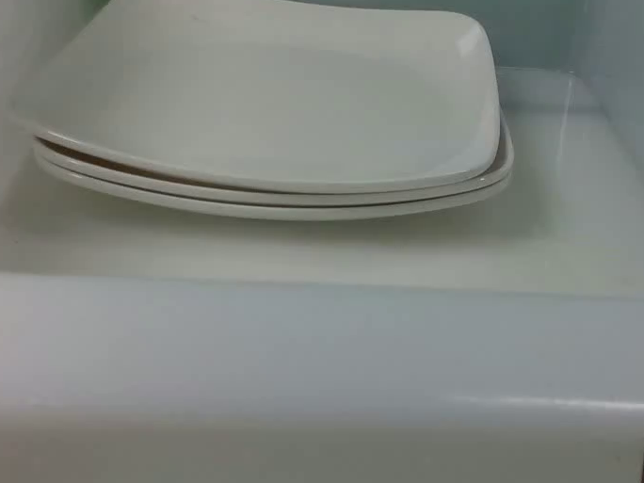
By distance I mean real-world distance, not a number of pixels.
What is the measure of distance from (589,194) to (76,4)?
0.316 meters

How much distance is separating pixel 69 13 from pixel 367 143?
0.666 ft

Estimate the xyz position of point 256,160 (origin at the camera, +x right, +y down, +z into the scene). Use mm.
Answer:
(-30, -37, 395)

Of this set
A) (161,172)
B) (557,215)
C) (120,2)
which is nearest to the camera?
(161,172)

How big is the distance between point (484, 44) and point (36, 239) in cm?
28.1

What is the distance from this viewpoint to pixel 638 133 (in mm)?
486

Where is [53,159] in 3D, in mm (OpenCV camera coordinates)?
(-116, -35, 382)

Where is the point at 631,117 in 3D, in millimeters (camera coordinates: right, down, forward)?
(183, -74, 497)

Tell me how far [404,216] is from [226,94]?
11.5 cm

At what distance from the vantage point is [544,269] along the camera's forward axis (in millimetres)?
394

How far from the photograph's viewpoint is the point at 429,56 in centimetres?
51.3

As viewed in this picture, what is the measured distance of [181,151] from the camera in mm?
397

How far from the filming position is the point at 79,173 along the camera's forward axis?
38.3cm

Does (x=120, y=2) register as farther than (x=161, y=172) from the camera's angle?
Yes

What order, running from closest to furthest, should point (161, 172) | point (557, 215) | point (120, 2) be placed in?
1. point (161, 172)
2. point (557, 215)
3. point (120, 2)

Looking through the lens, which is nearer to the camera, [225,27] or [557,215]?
[557,215]

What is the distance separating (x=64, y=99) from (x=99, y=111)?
16mm

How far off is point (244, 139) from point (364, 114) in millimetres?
72

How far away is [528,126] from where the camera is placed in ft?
1.697

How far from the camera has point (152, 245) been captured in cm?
39.3

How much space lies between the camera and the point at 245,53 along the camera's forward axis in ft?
1.643

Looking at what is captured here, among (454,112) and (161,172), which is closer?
(161,172)

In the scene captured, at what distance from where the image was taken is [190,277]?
1.226 ft
